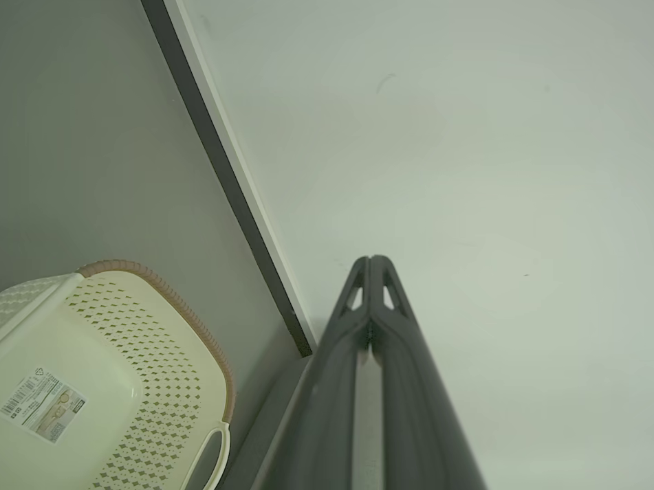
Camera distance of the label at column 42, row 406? Around 35.8 cm.
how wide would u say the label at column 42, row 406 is Around 6.9 cm.
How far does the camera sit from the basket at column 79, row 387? Around 39.6 cm.
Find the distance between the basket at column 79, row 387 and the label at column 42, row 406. Around 4.1 cm.
